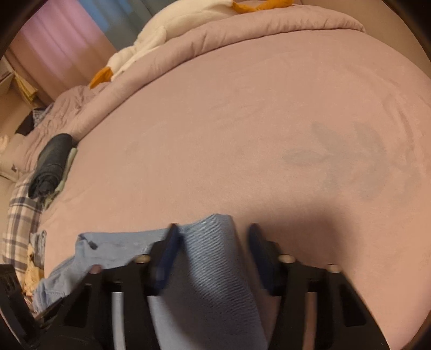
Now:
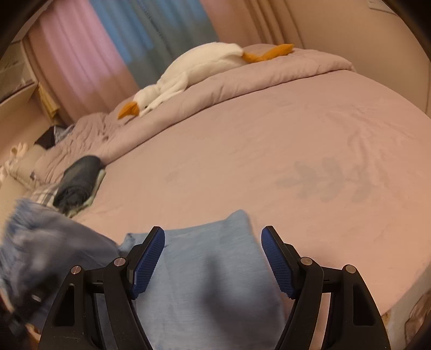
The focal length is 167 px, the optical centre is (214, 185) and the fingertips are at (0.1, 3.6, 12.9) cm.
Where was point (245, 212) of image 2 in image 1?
[222, 214]
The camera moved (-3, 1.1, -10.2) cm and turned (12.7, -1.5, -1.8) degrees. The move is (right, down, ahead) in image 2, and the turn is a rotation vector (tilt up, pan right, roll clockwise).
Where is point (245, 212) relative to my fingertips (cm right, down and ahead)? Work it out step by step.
In image 1: (222, 214)
Lens distortion: small
Corrected for the turn = (222, 214) rotated by (-12.7, 1.5, 1.8) degrees = (226, 255)
Parallax in y = 255 - 212 = 43 px
Pixels from centre = 255 - 185 = 70 px
Depth = (focal length * move down - pixels from centre * move ahead) / parallax = (167 * 1.1 - 70 * (-10.2)) / 43 = (183.7 - (-714)) / 43 = 897.7 / 43 = 20.9 cm
Right of the camera ≈ 4.0 cm
Down from the camera ≈ 3.5 cm
Offset = (right, down, depth) - fingertips = (4.0, 3.5, 20.9) - (0.1, 3.6, 12.9) = (3.9, -0.1, 8.0) cm
Between the fingers? no
